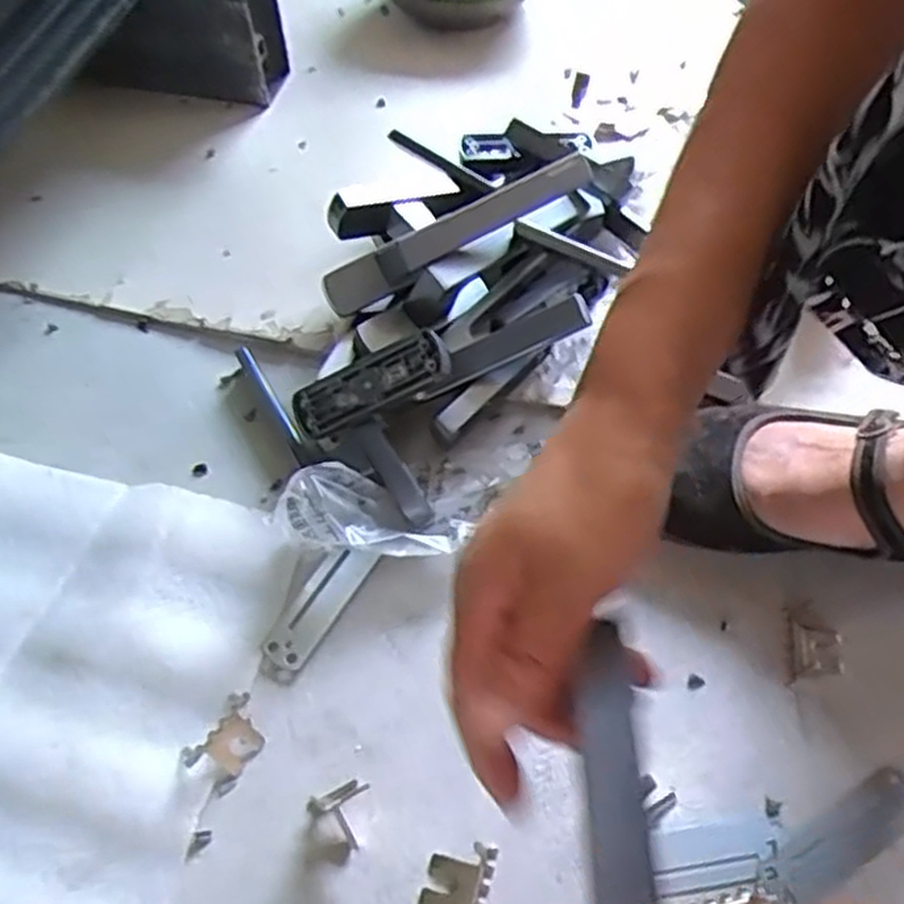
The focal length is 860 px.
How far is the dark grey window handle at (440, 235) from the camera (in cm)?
55.1
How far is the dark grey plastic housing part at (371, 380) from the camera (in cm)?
52.4
